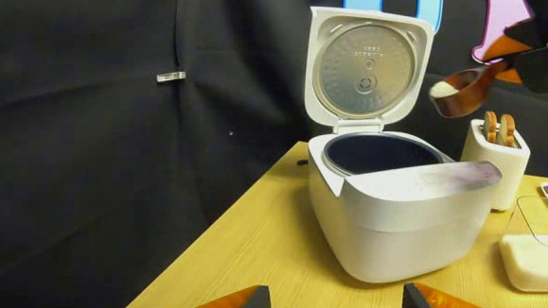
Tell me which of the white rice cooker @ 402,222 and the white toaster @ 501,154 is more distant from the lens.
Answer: the white toaster
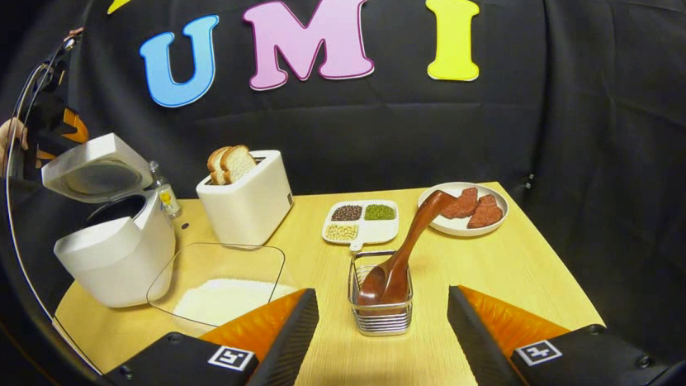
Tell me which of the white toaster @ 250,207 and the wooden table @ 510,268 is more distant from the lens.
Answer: the white toaster
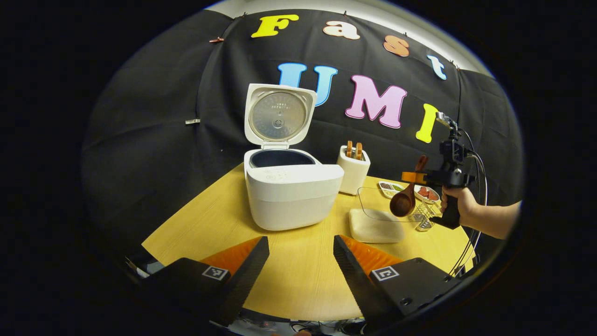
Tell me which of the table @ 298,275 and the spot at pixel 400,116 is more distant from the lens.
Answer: the spot at pixel 400,116
